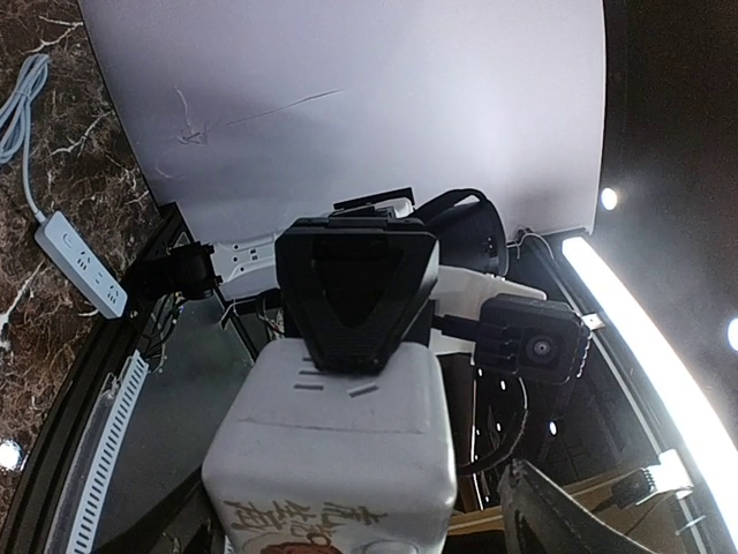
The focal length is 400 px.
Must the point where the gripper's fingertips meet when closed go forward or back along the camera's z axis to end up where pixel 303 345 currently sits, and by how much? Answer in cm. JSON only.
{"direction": "forward", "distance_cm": 2.3}

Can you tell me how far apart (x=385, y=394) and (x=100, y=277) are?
509mm

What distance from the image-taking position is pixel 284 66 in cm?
62.0

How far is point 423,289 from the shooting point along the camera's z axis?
137 mm

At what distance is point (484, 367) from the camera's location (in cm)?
18.3

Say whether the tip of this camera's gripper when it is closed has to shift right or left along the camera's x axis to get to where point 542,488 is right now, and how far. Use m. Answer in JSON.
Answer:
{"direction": "right", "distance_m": 0.038}

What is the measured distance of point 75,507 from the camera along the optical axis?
1.063 feet

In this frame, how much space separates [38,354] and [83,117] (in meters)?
0.367

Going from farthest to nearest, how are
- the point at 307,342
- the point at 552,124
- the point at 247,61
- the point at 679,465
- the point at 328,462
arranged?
the point at 552,124 > the point at 247,61 > the point at 679,465 > the point at 307,342 > the point at 328,462

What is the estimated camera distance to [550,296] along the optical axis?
70.5 centimetres

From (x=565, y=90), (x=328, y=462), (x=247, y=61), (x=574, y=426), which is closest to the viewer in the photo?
(x=328, y=462)

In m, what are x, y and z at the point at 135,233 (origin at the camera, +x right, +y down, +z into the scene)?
(-0.382, -0.076, 0.601)

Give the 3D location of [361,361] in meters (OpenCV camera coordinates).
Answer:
(0.001, 0.022, 0.102)

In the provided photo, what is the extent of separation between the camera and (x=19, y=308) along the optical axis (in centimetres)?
32.9

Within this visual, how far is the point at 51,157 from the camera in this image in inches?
15.94

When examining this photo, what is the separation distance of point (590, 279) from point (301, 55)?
2.126 feet

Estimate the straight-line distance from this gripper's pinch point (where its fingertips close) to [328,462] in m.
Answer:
0.026

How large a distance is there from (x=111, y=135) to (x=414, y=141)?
55.1 centimetres

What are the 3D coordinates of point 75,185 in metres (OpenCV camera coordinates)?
(-0.406, -0.133, 0.455)

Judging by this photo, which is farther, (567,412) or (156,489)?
(567,412)

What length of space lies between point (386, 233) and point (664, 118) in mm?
2448

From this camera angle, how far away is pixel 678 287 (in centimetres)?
184.6

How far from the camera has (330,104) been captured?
2.187 ft

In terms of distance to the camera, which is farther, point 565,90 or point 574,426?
point 574,426

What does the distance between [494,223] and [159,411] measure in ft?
1.879

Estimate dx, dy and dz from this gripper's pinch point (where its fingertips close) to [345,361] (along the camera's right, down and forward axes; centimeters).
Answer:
(-0.6, -3.2, 0.9)
